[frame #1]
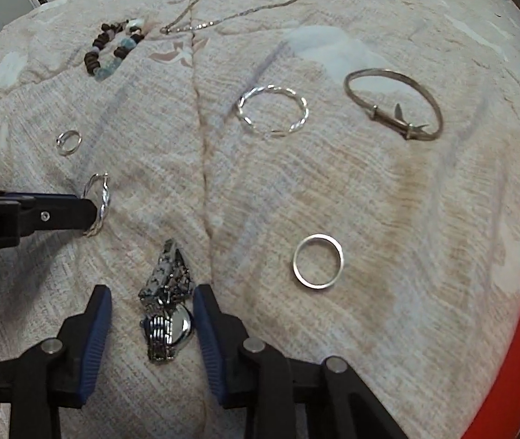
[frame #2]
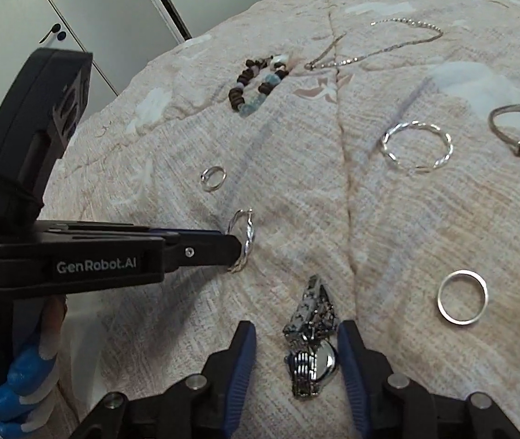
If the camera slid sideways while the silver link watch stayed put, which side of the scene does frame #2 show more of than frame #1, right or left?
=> Left
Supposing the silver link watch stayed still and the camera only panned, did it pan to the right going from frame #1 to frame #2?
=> No
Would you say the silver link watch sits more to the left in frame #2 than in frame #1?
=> No
